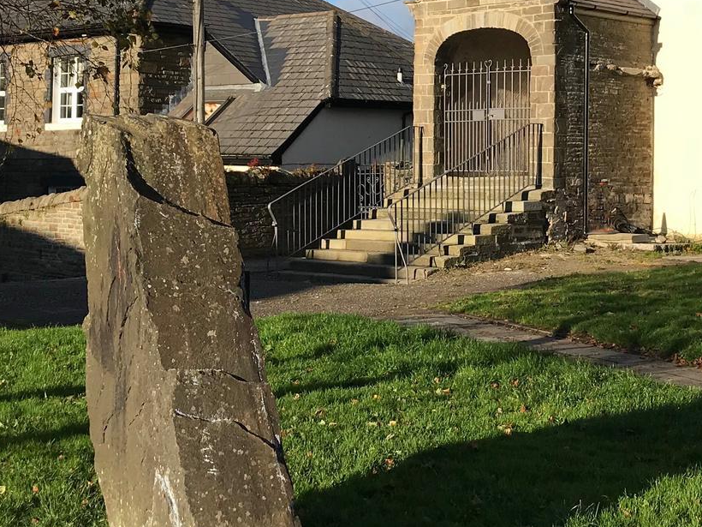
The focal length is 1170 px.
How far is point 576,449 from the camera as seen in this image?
684 centimetres

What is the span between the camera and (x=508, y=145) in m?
18.4

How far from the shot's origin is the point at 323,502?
5901 millimetres

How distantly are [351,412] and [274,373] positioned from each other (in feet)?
4.35

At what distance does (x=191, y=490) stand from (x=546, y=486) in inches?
97.1

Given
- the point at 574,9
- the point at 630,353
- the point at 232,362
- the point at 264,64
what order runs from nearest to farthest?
the point at 232,362
the point at 630,353
the point at 574,9
the point at 264,64

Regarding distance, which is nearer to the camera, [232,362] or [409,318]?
[232,362]

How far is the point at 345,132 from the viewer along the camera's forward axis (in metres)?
23.7

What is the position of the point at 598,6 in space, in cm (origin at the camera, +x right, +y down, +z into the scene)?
(398, -411, 1823)

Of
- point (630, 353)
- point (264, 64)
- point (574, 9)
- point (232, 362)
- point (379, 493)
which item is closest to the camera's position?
point (232, 362)

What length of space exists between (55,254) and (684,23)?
10962 millimetres

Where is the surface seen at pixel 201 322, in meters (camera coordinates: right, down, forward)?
(-0.57, 0.22, 4.61)

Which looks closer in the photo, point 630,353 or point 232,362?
point 232,362

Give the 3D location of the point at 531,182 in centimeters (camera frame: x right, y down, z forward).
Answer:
(277, -123, 1776)

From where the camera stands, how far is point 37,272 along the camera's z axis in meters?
19.4

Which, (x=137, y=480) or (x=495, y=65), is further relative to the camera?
(x=495, y=65)

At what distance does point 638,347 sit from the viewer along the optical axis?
408 inches

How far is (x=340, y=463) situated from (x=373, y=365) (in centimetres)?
250

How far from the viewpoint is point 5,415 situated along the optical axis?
7.52 metres

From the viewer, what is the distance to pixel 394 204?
61.3 ft

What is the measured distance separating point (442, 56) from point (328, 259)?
4.59 meters

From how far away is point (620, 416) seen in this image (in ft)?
24.8

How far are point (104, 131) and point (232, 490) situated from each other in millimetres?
1632
